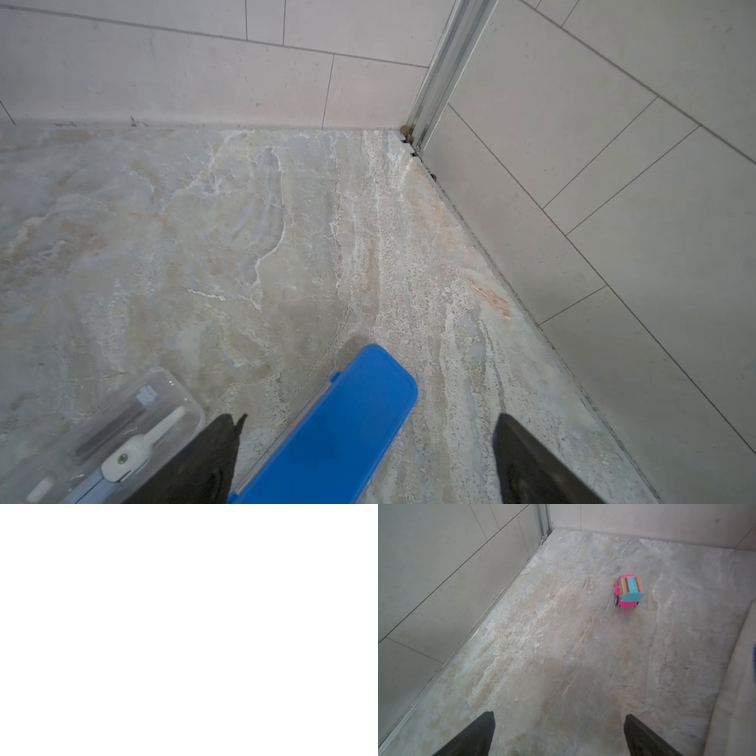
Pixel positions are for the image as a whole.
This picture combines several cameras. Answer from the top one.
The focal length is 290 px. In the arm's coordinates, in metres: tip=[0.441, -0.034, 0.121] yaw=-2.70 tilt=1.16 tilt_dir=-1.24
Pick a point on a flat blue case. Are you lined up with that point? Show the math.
Flat blue case: pixel (340, 431)
Spot straight below the gripper: (324, 458)
Error right in the picture ≈ 0.009 m
Error up in the picture ≈ 0.014 m
Picture right, in the arm's axes = (cos(yaw), sin(yaw)) = (cos(-2.70), sin(-2.70)) = (-0.904, -0.427)
Picture up, in the arm's axes = (-sin(yaw), cos(yaw)) = (0.427, -0.904)
Move = error right × picture right + error up × picture up = 0.009 × (-0.904, -0.427) + 0.014 × (0.427, -0.904) = (-0.002, -0.016) m
Goal = tip + move = (0.441, -0.034) + (-0.002, -0.016) = (0.439, -0.050) m
Length of the move = √((-0.002)² + (-0.016)²) = 0.016 m
Lined up (within 0.02 m)? 0.016 < 0.02, so yes
